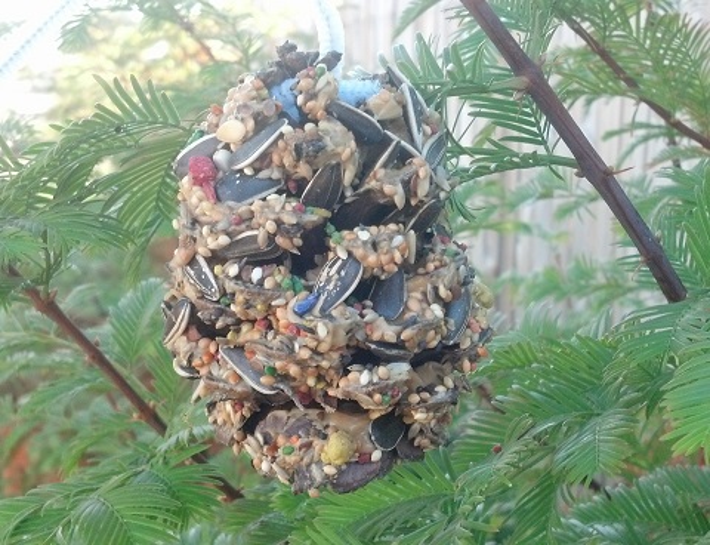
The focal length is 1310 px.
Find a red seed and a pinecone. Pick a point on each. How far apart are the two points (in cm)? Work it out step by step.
Red seed: at (203, 175), depth ≈ 26.1 cm
Pinecone: at (323, 274), depth ≈ 25.9 cm
Offset in the image plane ≈ 3.1 cm
Depth offset = 26.1 - 25.9 = 0.2 cm
Distance = sqrt(offset in the image plane^2 + depth offset^2) = sqrt(3.1^2 + 0.2^2) = 3.1 cm
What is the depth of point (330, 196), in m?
0.260
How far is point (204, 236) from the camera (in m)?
0.260
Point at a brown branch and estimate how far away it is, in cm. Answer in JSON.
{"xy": [108, 369], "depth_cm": 37.4}
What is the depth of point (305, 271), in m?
0.270
